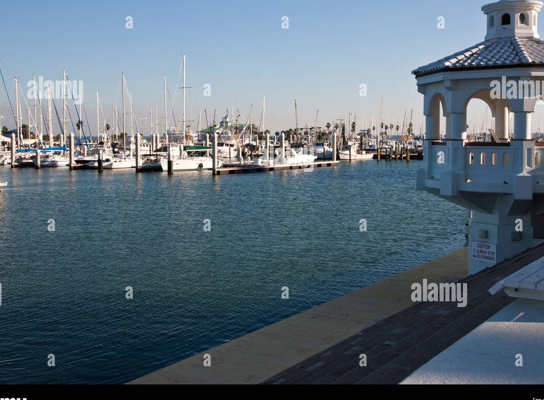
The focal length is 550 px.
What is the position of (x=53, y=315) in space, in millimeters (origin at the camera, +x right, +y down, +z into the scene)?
(-7787, 4093, 19892)

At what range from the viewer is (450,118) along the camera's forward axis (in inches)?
526

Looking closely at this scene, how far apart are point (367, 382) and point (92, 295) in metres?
18.1

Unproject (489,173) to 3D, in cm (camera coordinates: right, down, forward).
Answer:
(505, -62, 1261)

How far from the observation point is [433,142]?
46.7 feet

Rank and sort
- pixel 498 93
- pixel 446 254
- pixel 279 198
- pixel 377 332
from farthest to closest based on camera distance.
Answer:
pixel 279 198 → pixel 446 254 → pixel 498 93 → pixel 377 332

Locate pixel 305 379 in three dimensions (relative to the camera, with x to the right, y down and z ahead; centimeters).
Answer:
(51, 271, 835)

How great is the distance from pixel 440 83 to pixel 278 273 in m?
14.3

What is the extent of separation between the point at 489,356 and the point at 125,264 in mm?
24984

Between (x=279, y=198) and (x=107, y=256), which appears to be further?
(x=279, y=198)

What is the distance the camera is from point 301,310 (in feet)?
64.2

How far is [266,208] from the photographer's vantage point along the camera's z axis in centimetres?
5346

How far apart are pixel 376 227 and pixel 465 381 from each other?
1402 inches

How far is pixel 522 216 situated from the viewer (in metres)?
13.2

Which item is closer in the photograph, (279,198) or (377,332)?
(377,332)

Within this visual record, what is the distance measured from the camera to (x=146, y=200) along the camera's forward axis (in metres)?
60.6

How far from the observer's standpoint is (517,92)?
12199mm

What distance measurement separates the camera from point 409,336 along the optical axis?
27.6 ft

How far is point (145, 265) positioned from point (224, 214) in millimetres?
20650

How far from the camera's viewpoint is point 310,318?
624 inches

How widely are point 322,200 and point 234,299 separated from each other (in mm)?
40792

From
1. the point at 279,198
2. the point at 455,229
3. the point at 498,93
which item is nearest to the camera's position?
the point at 498,93
